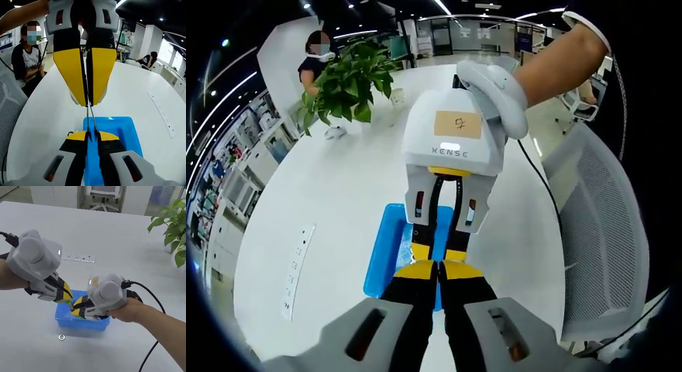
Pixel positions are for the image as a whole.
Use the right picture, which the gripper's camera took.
how far away is the point at <451, 163> from the camera in this shot
Answer in inches. The point at <451, 163> is at a depth of 3.6 inches.
How much farther than the point at <406, 157> is the point at <556, 249> from the camera in inches? Compared with the point at <406, 157>, the point at <556, 249> is farther from the lens by 5.6 inches.
Find the depth of the point at <521, 249>. Answer in inches. Along the camera's viewing axis, the point at <521, 249> is 10.0 inches out.
Tell which is farther away: the point at <309, 174> or the point at <361, 221>. Between the point at <309, 174> and the point at <361, 221>, the object deeper in the scene is the point at <309, 174>.
depth of the point at <311, 174>
Answer in inches. Relative to the camera, the point at <311, 174> sits at a depth of 18.2 inches.
